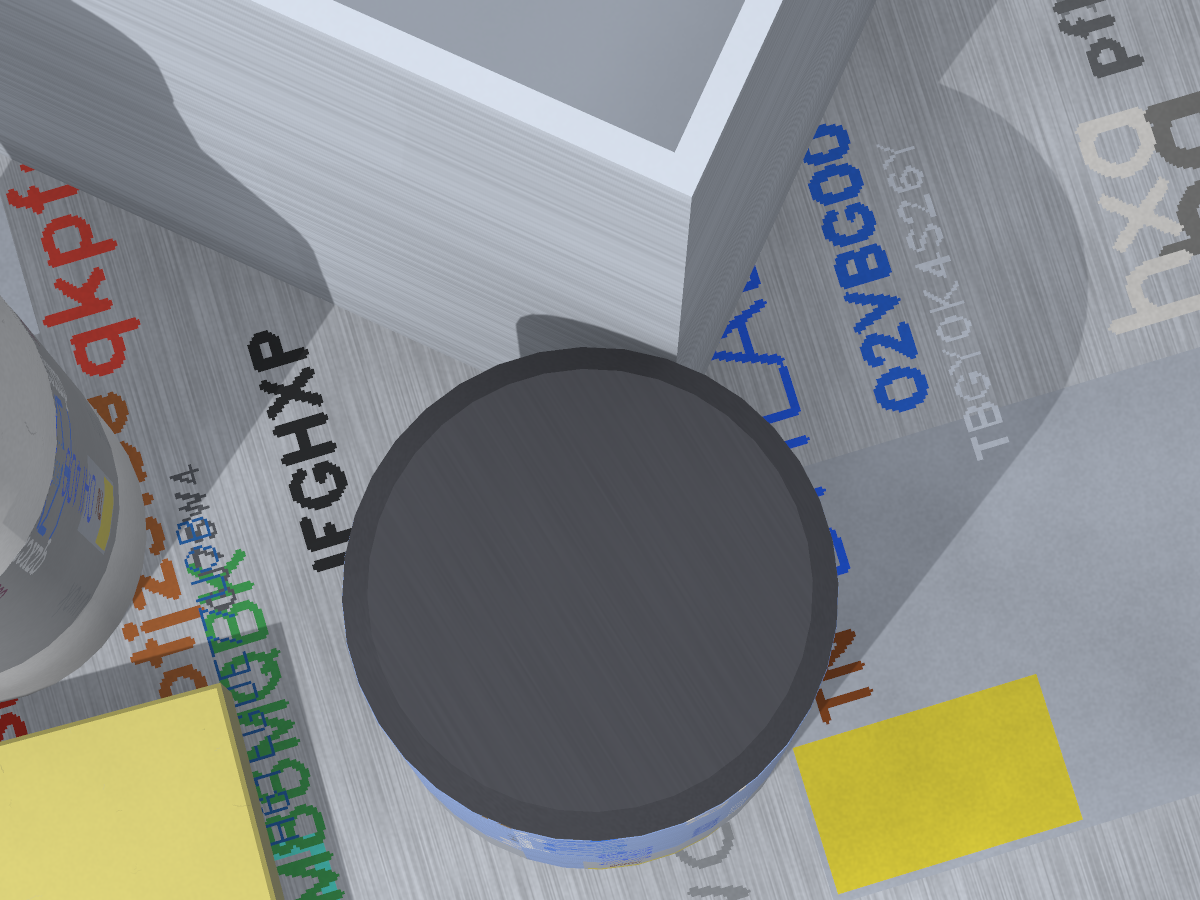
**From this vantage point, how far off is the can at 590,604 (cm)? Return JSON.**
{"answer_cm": 59.4}

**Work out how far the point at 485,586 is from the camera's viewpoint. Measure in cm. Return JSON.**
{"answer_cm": 59.5}

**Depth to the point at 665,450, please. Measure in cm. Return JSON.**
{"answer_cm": 59.7}

